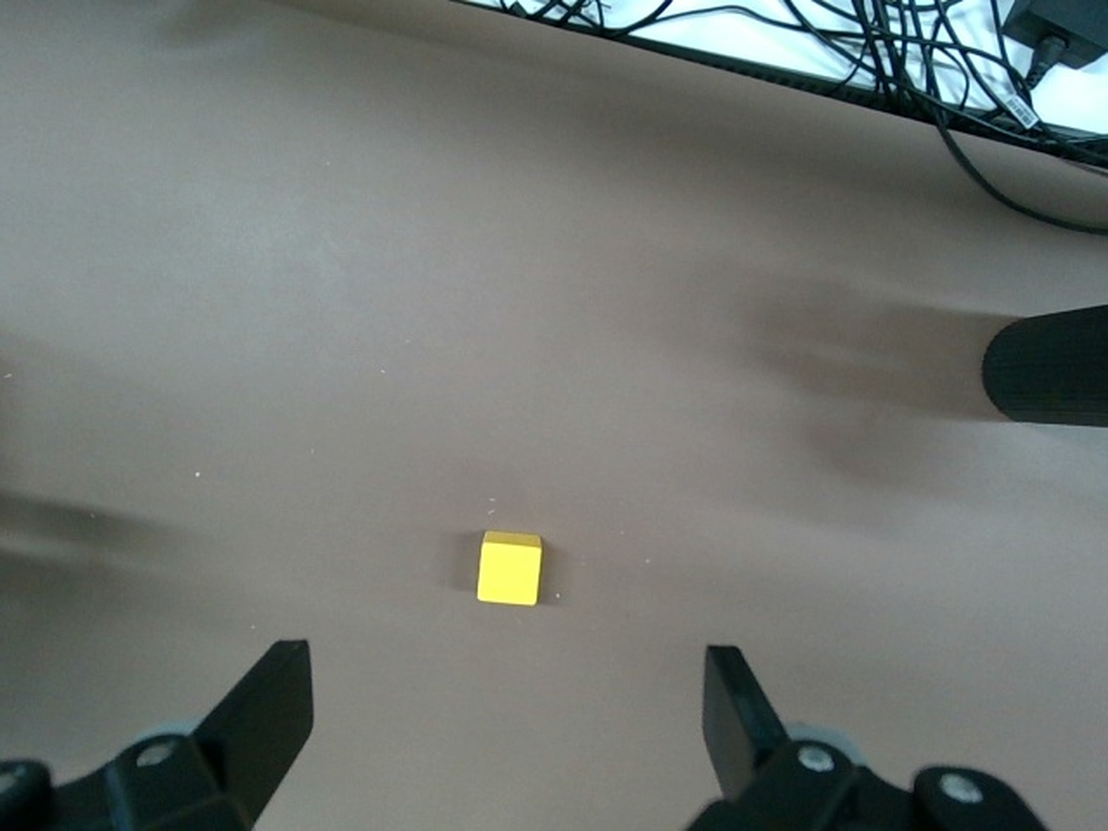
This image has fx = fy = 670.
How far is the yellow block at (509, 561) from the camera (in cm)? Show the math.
Real size ≈ 5.7 cm
Endpoints: (506, 603), (512, 534)
Apparent size = √((512 - 506)² + (603 - 534)²) = 69 px
Depth = focal length × real size / apparent size = 670 × 5.7 / 69 = 55.3 cm
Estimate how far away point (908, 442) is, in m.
0.602
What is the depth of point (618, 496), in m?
0.602
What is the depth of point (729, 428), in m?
0.600
